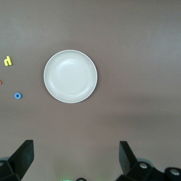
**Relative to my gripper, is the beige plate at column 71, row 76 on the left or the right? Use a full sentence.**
The lateral correction needed for the beige plate at column 71, row 76 is to the left.

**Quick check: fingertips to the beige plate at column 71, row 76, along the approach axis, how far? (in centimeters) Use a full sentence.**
For the fingertips to be even with the beige plate at column 71, row 76, the arm must advance 40.8 cm.

